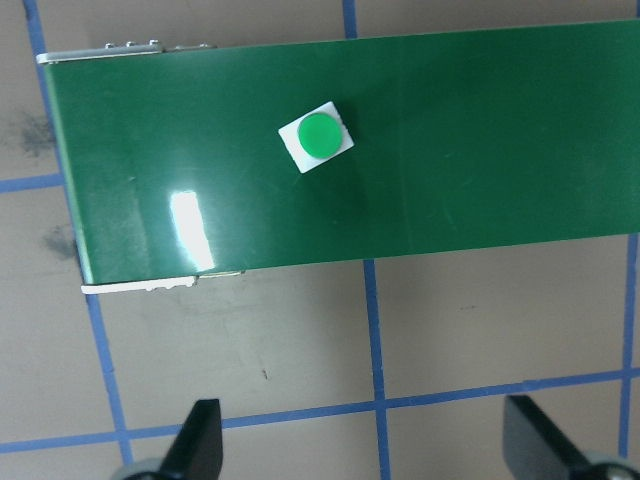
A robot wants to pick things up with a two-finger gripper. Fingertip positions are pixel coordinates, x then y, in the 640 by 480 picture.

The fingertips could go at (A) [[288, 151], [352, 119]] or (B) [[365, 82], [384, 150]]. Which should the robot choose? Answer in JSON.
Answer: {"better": "A", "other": "misses"}

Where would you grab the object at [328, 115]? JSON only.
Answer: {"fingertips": [[278, 168], [364, 98]]}

